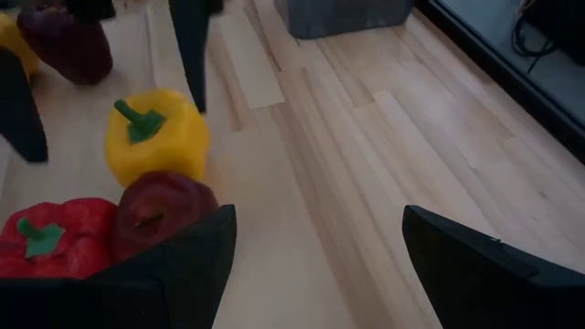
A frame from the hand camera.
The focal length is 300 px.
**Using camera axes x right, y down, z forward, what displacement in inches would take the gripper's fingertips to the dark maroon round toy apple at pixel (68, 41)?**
(-9.1, -5.5, 6.9)

